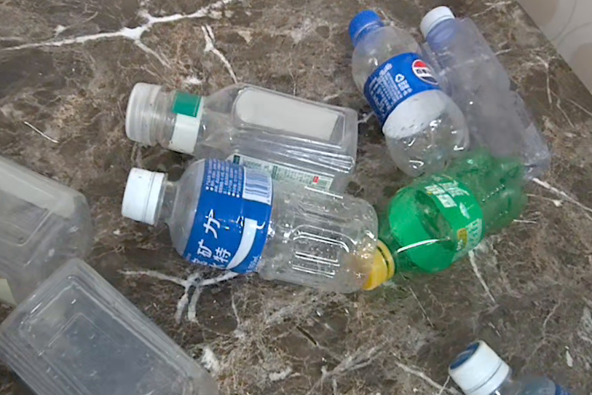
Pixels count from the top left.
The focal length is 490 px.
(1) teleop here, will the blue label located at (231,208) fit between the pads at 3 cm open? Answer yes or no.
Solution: no
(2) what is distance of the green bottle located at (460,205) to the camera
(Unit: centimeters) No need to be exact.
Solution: 34
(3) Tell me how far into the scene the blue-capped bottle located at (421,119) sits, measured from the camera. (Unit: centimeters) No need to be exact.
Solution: 39
